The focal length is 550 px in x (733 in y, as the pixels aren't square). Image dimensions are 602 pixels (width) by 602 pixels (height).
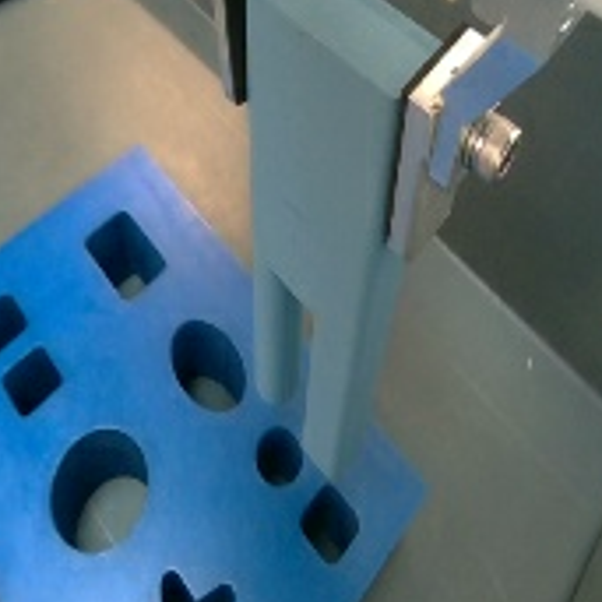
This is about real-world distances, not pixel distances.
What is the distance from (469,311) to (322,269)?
0.814ft

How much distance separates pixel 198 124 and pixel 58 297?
6.85 inches

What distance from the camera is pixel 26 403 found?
290 mm

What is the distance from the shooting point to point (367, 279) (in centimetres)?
14.2

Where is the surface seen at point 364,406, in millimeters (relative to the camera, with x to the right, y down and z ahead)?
(22, 27, 192)

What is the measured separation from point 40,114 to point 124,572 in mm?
288

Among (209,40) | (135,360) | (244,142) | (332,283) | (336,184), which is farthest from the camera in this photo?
(209,40)

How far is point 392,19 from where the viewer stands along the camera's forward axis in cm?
11.6

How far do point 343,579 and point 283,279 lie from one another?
0.416 feet

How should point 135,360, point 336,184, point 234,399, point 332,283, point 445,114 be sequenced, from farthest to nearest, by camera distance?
point 234,399 > point 135,360 > point 332,283 > point 336,184 > point 445,114

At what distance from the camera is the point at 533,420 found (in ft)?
1.133

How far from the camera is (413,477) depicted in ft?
0.888

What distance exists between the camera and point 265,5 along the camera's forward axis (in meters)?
0.121

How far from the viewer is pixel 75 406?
10.56 inches

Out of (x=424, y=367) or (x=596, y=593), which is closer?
(x=596, y=593)

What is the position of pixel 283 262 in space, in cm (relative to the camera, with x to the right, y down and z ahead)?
(-0.5, -0.9, 16.6)

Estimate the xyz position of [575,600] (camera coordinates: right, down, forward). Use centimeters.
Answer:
(14.5, 11.8, 29.6)

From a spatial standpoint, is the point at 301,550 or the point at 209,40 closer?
the point at 301,550

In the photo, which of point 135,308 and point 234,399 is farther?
point 234,399

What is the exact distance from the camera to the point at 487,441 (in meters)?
0.336

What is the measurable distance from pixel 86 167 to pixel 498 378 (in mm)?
307

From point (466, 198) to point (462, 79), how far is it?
11.25 inches

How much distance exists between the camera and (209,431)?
270mm
